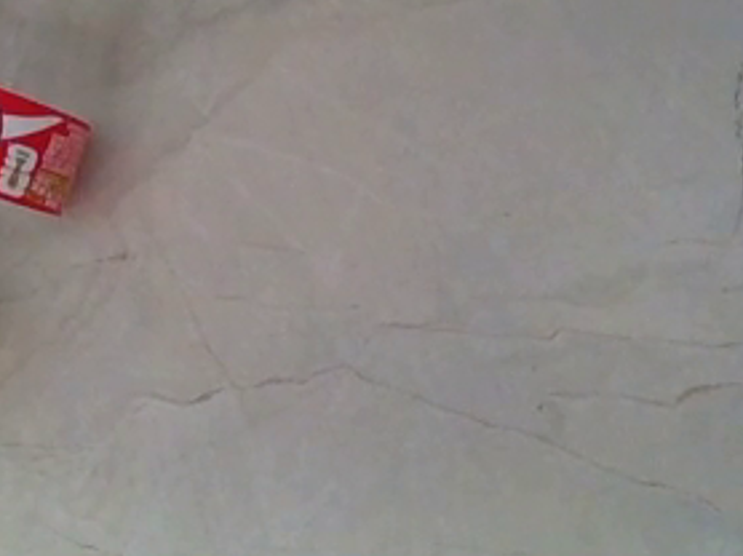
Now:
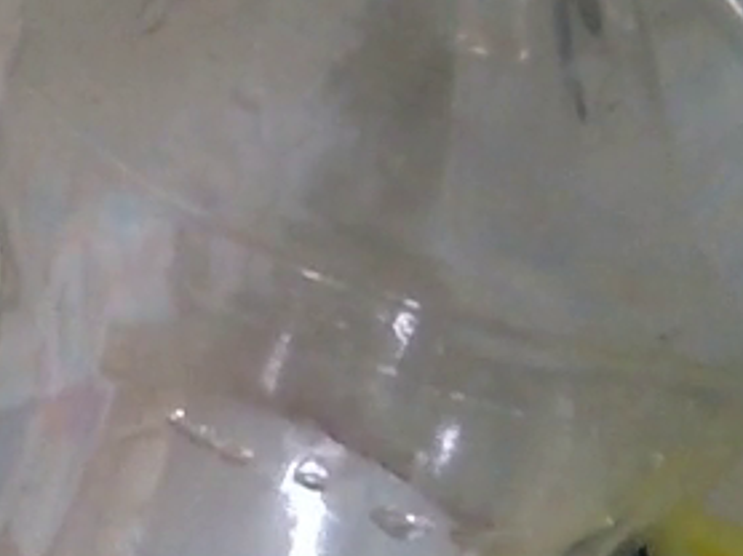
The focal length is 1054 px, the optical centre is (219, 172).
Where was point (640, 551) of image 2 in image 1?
on the gripper
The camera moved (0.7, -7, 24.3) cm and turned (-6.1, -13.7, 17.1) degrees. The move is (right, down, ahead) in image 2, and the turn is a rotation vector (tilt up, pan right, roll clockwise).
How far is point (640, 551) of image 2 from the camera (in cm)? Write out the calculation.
Match in image 1: it moves with the camera, so can't triangulate
Estimated depth ≈ 8.0 cm
